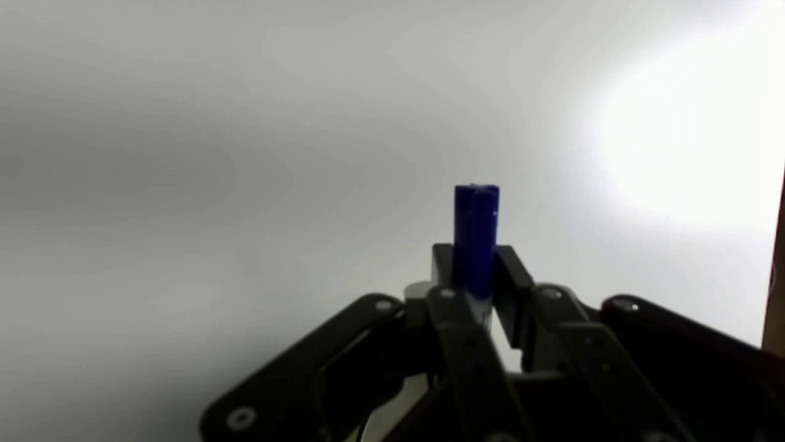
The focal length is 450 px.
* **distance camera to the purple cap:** 15 cm.
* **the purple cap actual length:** 4 cm.
